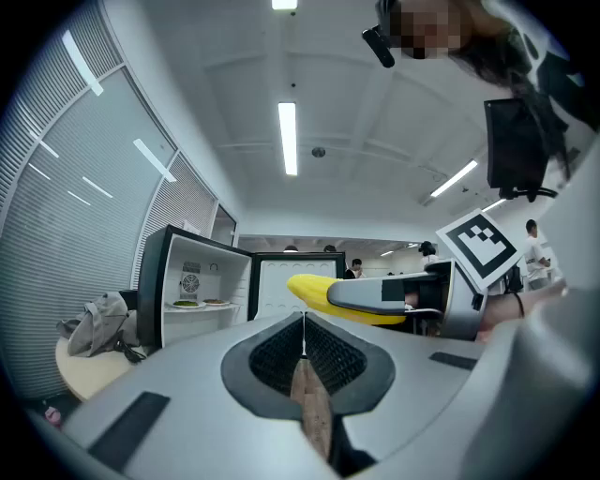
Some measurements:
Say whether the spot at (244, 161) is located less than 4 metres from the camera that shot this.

Yes.

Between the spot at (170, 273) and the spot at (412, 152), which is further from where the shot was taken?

spot at (412, 152)

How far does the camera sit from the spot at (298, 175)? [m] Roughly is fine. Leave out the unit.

3.3

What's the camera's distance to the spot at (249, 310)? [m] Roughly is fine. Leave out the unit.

0.6

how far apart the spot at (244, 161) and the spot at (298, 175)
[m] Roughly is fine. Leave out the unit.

1.3

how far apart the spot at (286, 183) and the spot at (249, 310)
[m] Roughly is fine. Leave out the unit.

3.4

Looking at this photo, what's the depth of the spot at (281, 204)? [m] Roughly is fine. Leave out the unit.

3.3

